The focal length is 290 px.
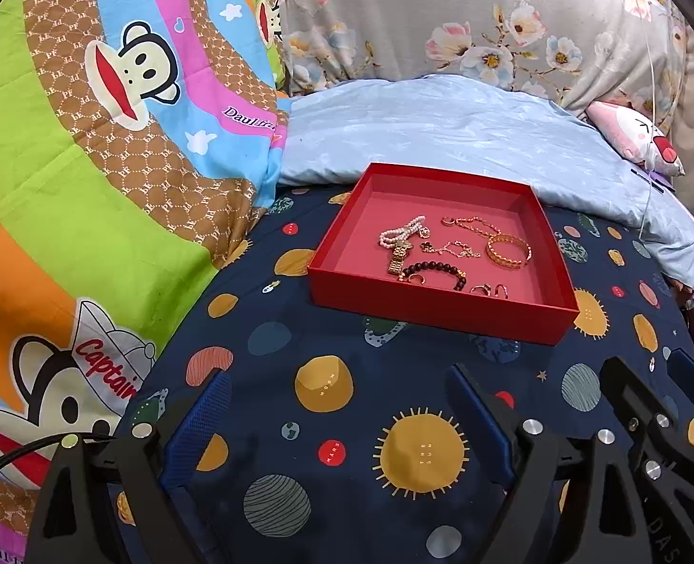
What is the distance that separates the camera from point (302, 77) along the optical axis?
0.959 m

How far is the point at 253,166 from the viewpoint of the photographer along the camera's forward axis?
0.397 metres

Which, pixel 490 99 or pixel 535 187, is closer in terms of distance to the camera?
pixel 535 187

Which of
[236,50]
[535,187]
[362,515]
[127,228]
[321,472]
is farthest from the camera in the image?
[236,50]

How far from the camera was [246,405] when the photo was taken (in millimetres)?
210

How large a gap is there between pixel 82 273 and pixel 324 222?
29.3 cm

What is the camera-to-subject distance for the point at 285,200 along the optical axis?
444 mm

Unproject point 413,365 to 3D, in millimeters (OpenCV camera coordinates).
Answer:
(55, 67, 227)

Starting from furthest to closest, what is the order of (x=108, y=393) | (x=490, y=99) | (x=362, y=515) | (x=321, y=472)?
1. (x=490, y=99)
2. (x=108, y=393)
3. (x=321, y=472)
4. (x=362, y=515)

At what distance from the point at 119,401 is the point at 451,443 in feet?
0.973

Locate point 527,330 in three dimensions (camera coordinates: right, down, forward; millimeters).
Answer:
(157, 41, 218)

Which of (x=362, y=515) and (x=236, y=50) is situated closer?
(x=362, y=515)

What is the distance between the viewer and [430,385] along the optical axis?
21.5cm

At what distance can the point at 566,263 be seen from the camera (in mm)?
300

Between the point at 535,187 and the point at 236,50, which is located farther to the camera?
the point at 236,50

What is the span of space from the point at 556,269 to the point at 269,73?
0.754m

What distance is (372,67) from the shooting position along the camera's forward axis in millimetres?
919

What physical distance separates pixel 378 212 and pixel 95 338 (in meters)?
0.363

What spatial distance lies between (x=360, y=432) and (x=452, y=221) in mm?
281

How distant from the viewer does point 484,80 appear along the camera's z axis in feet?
2.822

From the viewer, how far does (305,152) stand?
0.475m

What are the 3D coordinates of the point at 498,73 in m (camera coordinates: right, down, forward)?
(0.600, -0.811, 0.813)

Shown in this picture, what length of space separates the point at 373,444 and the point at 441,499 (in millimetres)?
65
